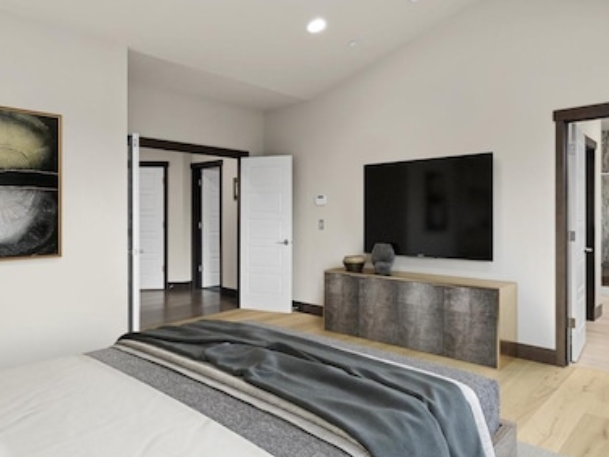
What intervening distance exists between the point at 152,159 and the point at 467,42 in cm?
540

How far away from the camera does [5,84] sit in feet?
11.6

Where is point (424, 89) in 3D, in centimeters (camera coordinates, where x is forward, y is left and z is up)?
(466, -119, 137)

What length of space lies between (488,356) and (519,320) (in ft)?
1.57

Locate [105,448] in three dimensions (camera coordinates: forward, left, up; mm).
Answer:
(1480, 560, -626)

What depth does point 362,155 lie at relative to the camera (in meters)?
5.26

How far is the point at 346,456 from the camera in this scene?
139 cm

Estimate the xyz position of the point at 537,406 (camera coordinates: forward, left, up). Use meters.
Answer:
(3.07, -1.52, -1.16)

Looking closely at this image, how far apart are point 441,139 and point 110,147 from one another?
2.89 metres

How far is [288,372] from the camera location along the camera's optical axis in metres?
1.97

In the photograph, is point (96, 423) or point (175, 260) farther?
point (175, 260)

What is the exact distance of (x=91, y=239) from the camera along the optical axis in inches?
156

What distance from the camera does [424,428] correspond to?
59.7 inches

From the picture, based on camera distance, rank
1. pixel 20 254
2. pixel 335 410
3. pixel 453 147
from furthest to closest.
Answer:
pixel 453 147 > pixel 20 254 > pixel 335 410

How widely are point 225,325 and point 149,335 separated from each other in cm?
38

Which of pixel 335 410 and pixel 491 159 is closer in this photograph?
pixel 335 410

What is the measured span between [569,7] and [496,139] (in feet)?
3.84

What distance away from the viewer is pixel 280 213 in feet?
19.4

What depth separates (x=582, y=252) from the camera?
411cm

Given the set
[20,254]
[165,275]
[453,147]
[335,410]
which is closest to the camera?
[335,410]

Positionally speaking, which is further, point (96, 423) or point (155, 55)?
point (155, 55)

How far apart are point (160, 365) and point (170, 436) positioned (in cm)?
79

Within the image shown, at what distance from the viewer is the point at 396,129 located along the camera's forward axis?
4917 millimetres
